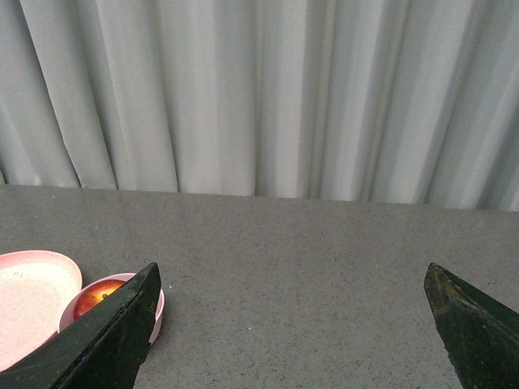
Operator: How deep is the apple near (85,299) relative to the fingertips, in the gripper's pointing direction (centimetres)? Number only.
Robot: 20.1
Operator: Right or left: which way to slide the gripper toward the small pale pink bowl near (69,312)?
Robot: left
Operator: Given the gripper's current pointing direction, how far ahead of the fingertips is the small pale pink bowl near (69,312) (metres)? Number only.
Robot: 0.187
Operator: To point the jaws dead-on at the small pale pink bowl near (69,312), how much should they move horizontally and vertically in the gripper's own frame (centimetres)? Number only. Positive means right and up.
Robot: -23.7, -24.1
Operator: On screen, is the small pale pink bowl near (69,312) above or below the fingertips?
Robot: below
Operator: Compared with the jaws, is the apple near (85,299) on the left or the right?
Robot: left
